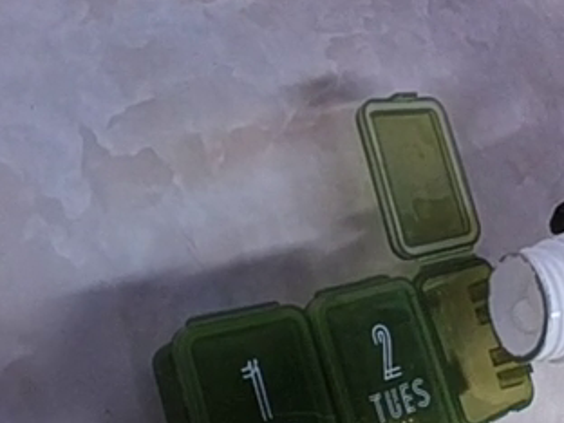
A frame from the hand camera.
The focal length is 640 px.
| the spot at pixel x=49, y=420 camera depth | 0.118 m |
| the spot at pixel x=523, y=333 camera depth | 0.134 m |
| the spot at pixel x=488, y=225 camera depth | 0.194 m |
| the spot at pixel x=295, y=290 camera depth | 0.155 m |
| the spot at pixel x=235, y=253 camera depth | 0.151 m |
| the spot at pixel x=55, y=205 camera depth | 0.135 m |
